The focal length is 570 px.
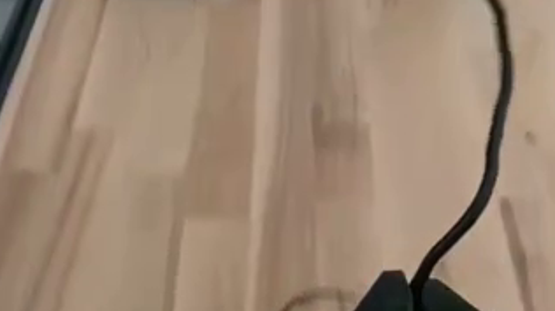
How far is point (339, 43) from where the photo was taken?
1.642 feet

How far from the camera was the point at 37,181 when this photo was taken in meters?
0.411

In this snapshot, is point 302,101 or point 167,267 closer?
point 167,267

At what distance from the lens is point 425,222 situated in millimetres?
387

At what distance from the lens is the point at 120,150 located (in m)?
0.428

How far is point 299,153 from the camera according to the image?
0.425m

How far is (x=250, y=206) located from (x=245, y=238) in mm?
25

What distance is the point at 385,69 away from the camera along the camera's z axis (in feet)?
1.579

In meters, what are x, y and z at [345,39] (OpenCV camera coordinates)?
(0.061, -0.101, 0.504)

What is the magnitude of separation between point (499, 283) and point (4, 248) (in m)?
0.318

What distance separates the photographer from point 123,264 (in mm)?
372

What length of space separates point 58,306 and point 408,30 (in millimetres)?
357

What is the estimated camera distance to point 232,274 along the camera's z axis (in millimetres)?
365

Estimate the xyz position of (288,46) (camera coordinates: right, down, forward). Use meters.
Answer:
(0.012, -0.092, 0.496)

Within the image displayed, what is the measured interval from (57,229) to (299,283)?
161 millimetres

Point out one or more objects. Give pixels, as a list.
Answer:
- single strand (427,264)

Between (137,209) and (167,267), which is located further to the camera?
(137,209)
